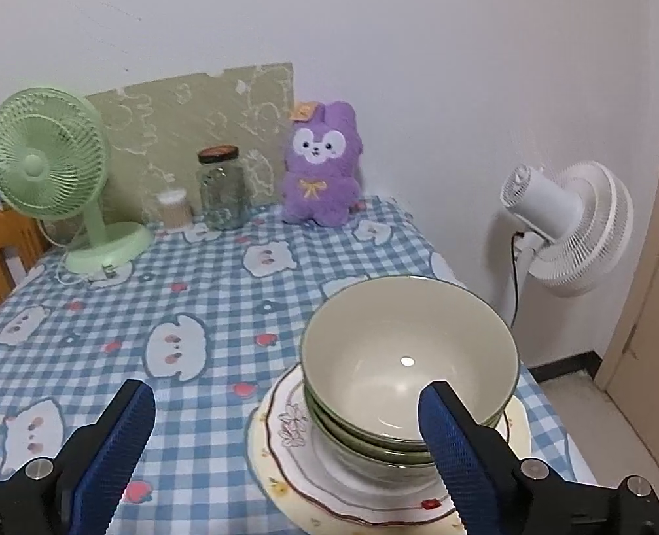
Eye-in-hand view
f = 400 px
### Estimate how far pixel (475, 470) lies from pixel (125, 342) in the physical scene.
17.6 inches

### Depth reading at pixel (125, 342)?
16.9 inches

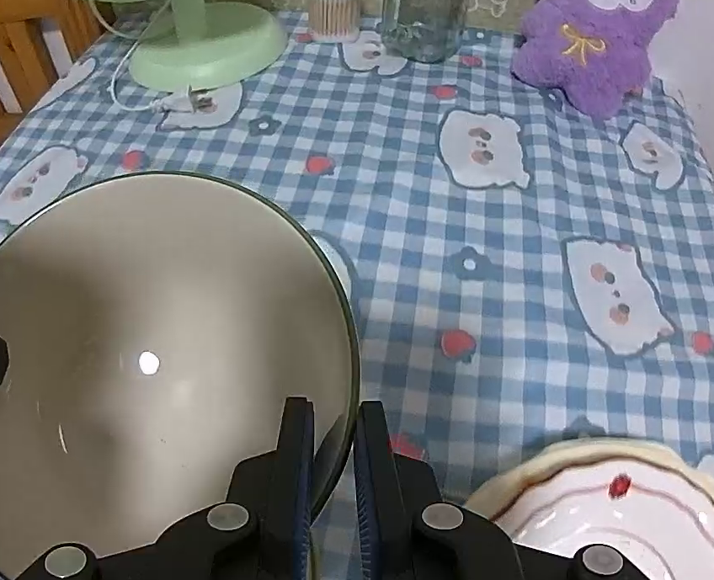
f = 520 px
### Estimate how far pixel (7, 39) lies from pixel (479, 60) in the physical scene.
26.5 inches

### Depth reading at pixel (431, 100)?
18.0 inches

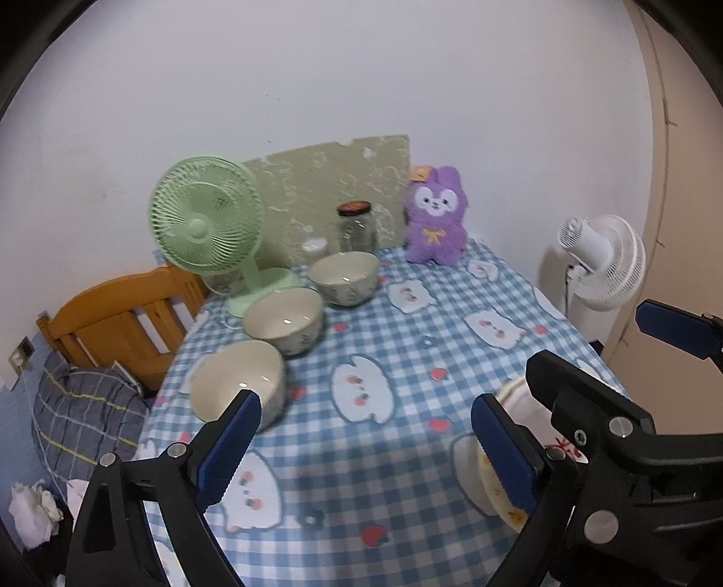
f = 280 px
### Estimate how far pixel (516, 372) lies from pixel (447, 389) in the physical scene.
4.0 inches

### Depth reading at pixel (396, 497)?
9.0 inches

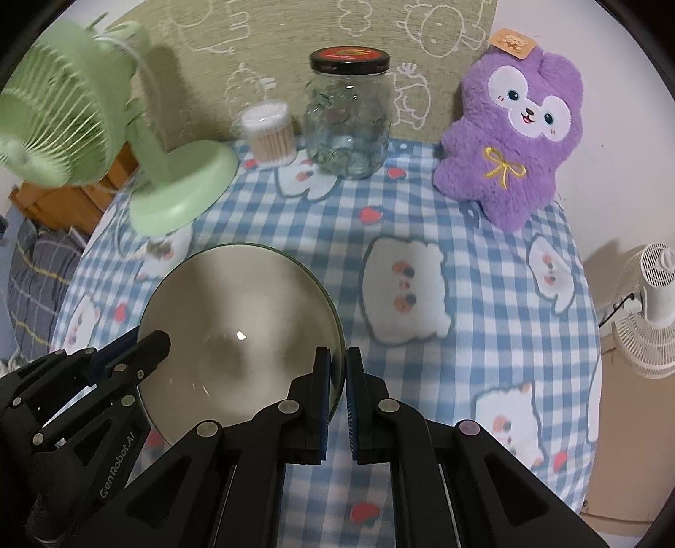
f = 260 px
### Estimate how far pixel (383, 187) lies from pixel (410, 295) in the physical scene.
5.0 inches

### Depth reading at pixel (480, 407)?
6.6 inches

